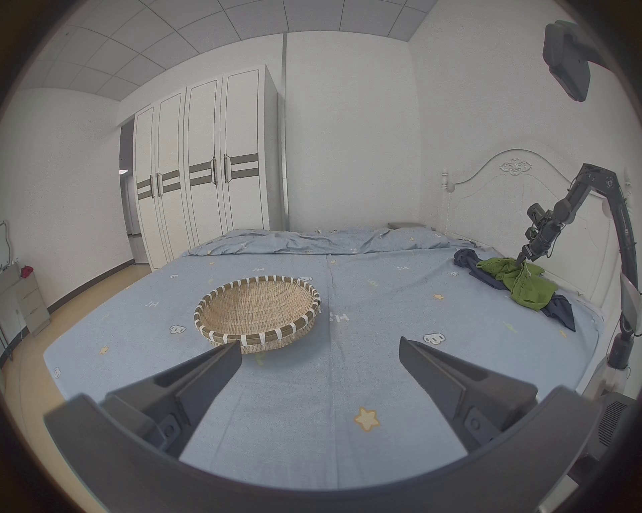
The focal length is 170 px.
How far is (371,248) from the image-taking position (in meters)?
0.90

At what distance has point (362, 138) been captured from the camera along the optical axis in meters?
1.63

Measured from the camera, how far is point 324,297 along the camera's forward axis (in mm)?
502

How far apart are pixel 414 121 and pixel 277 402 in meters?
2.50

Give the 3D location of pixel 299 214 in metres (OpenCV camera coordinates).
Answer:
(-0.239, -0.474, 1.893)

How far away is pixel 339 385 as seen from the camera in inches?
9.59

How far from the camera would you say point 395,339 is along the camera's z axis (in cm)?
33.3

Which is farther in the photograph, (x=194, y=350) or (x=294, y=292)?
(x=294, y=292)

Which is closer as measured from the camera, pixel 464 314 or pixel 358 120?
pixel 464 314

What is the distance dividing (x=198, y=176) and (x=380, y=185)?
5.982 feet

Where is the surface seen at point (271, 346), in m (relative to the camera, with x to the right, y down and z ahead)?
(-0.079, 0.145, 0.255)

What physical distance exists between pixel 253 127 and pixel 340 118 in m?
0.97

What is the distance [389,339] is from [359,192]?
1.75 m

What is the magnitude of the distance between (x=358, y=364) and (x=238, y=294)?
1.186 feet

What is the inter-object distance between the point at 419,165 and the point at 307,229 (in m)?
1.52

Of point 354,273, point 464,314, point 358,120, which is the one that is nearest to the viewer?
point 464,314

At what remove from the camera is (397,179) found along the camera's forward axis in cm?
177.2

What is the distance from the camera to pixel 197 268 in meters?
0.73

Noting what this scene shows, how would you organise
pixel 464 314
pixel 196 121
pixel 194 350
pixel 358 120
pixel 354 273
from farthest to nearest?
pixel 358 120 > pixel 196 121 > pixel 354 273 > pixel 464 314 > pixel 194 350

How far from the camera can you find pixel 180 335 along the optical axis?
33.0 centimetres

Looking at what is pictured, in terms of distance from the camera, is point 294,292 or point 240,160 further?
point 240,160

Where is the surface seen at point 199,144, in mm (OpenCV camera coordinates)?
(-1056, -975, 1149)

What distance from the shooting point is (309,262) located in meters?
0.77
